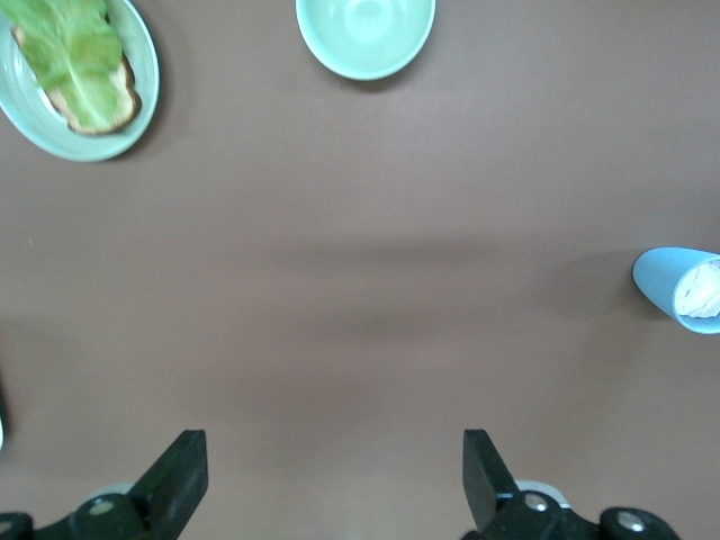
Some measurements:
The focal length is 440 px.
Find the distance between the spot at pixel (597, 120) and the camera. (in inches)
18.9in
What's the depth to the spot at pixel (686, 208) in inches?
19.5in
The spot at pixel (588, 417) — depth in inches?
22.6in
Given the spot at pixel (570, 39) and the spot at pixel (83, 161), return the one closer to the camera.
the spot at pixel (570, 39)
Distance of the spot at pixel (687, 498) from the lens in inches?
23.4in
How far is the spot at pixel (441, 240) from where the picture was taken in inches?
20.8in
